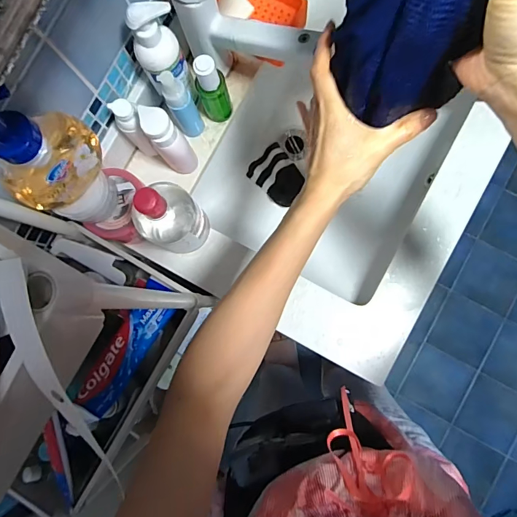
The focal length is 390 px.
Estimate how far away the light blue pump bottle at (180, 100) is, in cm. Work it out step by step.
Edges: (166, 71), (195, 137)
Actual size ~ 9.4 cm
Size in the image = sqrt((195 - 166)**2 + (137 - 71)**2) = 72 px
Distance = focal length * actual size / size in the image = 390 * 9.4 / 72 = 50.9 cm
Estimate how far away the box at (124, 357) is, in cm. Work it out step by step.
Edges: (171, 308), (97, 421)
Actual size ~ 15.9 cm
Size in the image = sqrt((171 - 97)**2 + (421 - 308)**2) = 135 px
Distance = focal length * actual size / size in the image = 390 * 15.9 / 135 = 45.9 cm
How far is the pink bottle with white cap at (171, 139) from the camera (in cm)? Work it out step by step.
Edges: (138, 105), (192, 173)
Actual size ~ 11.2 cm
Size in the image = sqrt((192 - 138)**2 + (173 - 105)**2) = 87 px
Distance = focal length * actual size / size in the image = 390 * 11.2 / 87 = 50.2 cm
